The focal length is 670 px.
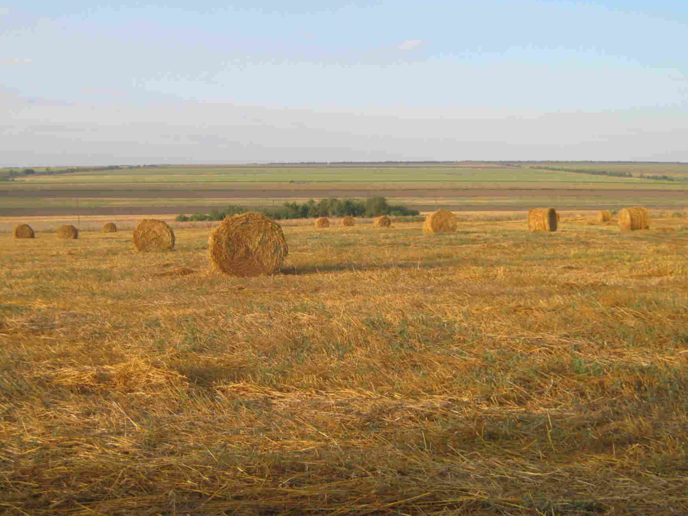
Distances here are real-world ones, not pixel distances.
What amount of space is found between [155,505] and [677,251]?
18.6 metres

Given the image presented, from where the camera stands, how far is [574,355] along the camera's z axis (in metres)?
6.82

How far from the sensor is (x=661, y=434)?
15.9ft

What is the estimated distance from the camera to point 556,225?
103 feet

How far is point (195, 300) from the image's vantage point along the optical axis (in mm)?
11158

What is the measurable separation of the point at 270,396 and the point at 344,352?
1467 mm

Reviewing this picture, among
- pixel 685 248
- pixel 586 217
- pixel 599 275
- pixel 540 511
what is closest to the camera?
pixel 540 511

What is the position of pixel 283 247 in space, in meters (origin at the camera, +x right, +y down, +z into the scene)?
(-1.46, -0.24, 15.93)

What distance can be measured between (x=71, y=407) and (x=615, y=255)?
15.8 m

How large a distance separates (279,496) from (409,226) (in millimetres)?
34926

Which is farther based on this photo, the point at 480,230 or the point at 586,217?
the point at 586,217

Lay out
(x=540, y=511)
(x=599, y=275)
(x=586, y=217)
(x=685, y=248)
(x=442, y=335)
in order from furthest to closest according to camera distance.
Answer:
(x=586, y=217) → (x=685, y=248) → (x=599, y=275) → (x=442, y=335) → (x=540, y=511)

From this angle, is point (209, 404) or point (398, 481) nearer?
point (398, 481)

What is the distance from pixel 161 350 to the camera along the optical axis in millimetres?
7368

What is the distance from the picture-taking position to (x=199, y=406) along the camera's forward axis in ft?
18.1

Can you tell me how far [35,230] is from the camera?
143ft

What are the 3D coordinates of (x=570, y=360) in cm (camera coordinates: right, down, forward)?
(224, 101, 663)

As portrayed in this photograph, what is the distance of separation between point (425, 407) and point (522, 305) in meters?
4.38

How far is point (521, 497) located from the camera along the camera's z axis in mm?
3993

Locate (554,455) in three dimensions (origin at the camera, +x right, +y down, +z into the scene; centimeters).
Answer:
(146, 137, 466)

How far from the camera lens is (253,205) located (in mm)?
75422

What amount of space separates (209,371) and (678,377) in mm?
4376

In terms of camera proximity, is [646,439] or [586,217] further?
[586,217]
